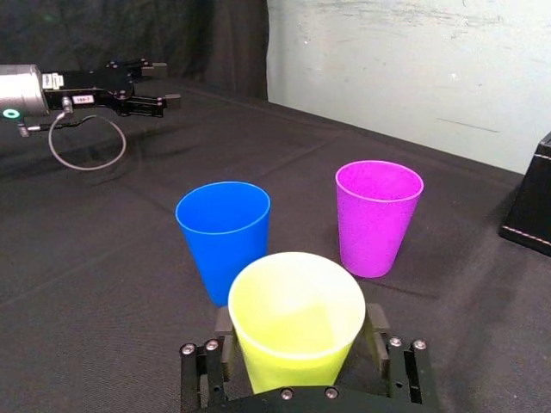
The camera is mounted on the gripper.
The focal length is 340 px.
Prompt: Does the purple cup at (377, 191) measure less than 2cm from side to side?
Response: No

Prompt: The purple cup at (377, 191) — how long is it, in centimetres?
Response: 9.3

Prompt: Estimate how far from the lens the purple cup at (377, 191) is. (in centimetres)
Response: 29.2

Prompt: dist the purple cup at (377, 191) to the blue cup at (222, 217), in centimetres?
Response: 13.3

